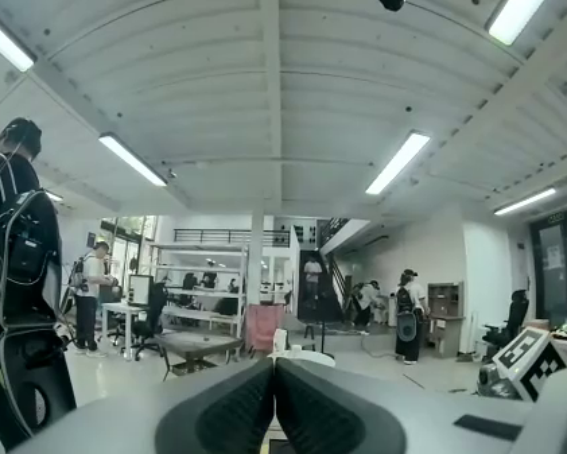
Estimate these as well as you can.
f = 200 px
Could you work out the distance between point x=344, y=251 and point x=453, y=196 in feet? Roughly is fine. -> 10
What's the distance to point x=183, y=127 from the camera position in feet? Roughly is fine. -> 7
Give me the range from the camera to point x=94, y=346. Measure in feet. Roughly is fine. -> 7
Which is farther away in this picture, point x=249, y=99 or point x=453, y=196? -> point x=453, y=196
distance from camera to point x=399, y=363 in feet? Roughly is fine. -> 9
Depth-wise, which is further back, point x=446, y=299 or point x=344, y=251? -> point x=344, y=251
